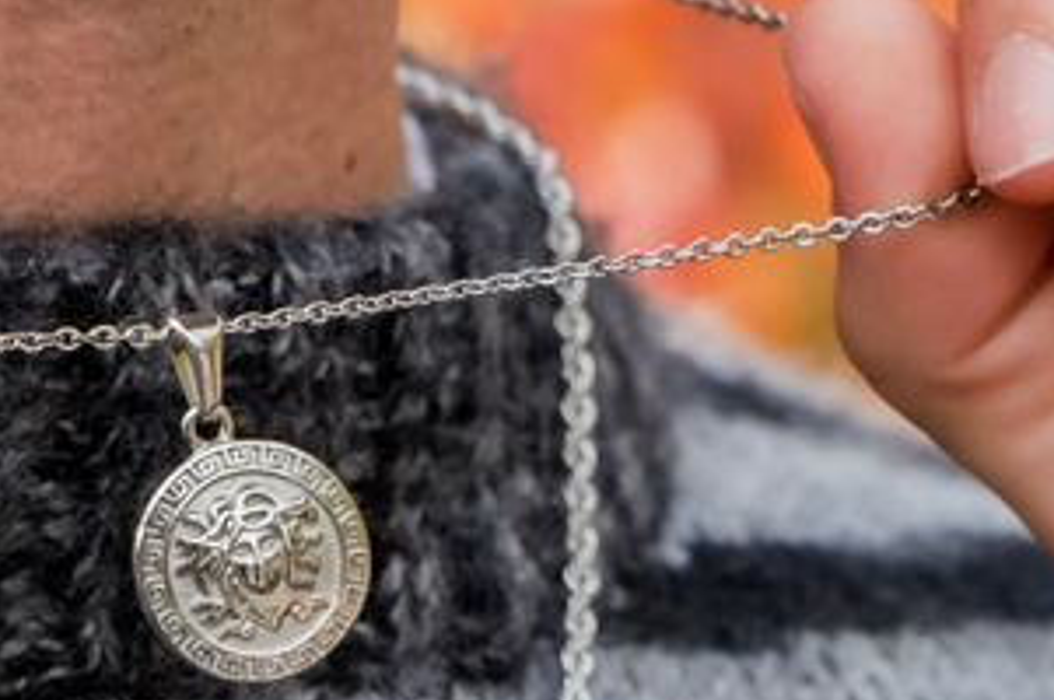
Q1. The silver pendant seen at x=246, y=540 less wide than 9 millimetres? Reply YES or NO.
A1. NO.

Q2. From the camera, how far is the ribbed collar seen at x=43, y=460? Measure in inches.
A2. 12.1 inches or so.

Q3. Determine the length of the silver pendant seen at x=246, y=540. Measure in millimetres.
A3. About 35 millimetres.

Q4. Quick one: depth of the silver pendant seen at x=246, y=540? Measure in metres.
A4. I'd estimate 0.309 metres.

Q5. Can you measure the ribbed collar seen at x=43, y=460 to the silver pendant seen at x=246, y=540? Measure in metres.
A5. Just about 0.021 metres.

